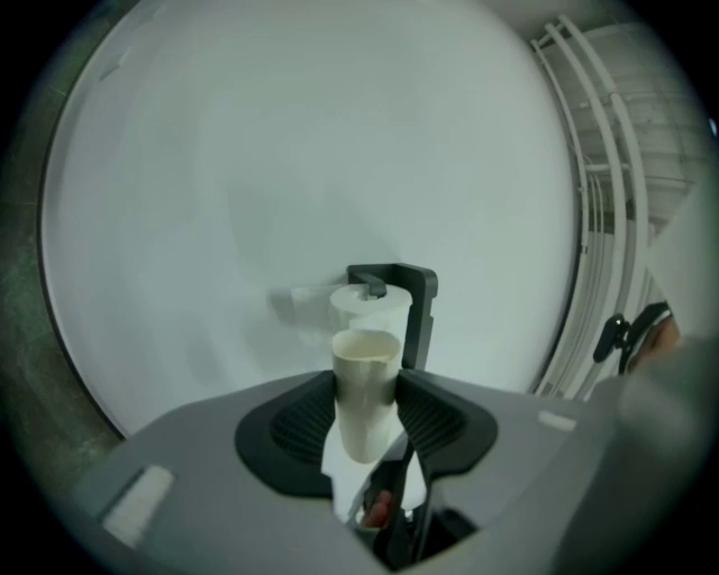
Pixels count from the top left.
At which pixel can you see the empty cream cardboard tube, and how far away, in cm? It may not be in the frame, in which case answer "missing".
Answer: 365,389, 7.9 centimetres
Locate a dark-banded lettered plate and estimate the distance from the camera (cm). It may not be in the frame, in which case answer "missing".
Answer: missing
